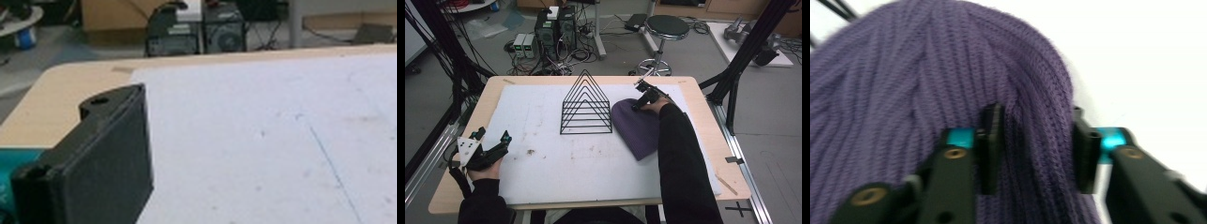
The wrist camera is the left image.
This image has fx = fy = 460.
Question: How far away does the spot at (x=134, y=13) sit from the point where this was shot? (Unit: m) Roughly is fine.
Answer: It's about 2.54 meters away.

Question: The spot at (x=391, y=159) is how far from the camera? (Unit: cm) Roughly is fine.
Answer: It's 26 centimeters away.

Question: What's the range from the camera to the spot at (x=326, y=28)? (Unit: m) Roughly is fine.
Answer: The spot at (x=326, y=28) sits about 2.63 meters away.

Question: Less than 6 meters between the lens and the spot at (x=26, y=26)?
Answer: Yes

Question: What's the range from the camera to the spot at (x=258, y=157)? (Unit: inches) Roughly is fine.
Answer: 11 inches or so.

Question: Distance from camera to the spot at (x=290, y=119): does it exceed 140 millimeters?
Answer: Yes

